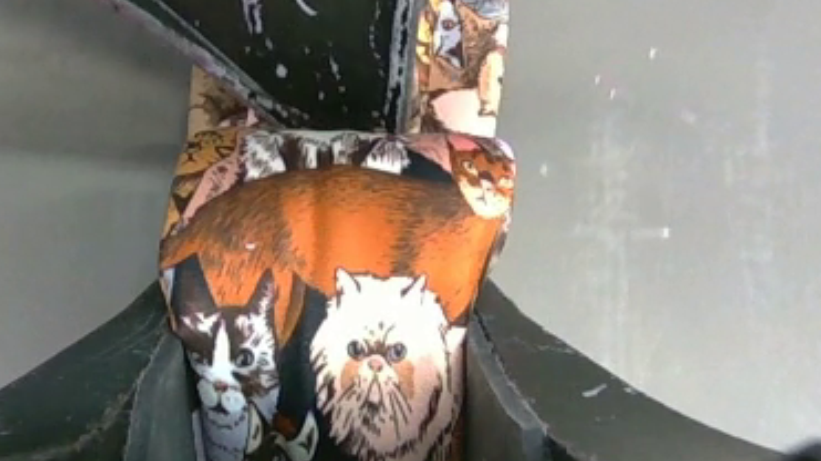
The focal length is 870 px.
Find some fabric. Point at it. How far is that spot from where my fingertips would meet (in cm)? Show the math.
Where the fingertips would meet: at (326, 266), depth ≈ 14.9 cm
Fabric: at (326, 253), depth ≈ 10.2 cm
Ahead = object depth − fingertip depth = 10.2 − 14.9 = -4.7 cm
Right of the fingertips ≈ 0.0 cm
Down from the fingertips ≈ -0.7 cm
Distance = √(ahead² + right² + down²) = √((-4.7)² + 0.0² + (-0.7)²) = 4.8 cm
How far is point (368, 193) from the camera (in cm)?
10.5
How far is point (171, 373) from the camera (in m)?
0.09
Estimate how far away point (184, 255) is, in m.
0.10
